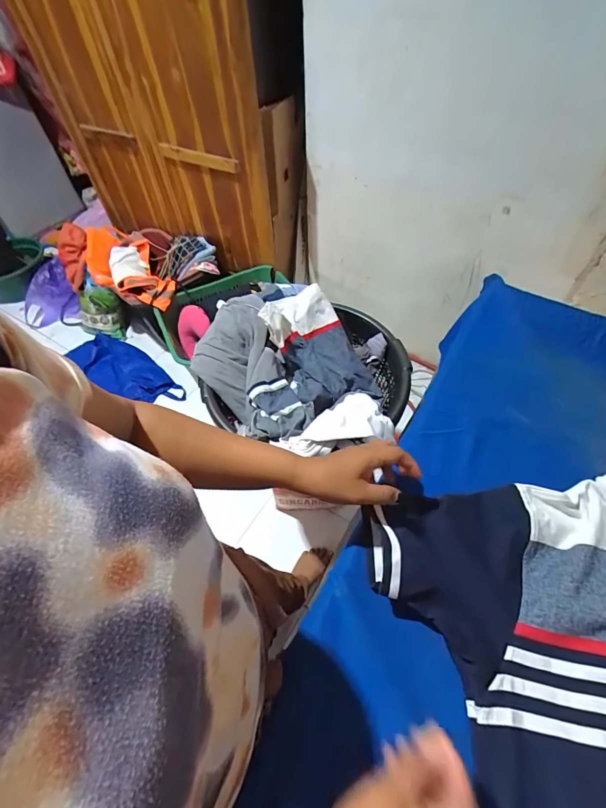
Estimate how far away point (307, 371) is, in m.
0.794
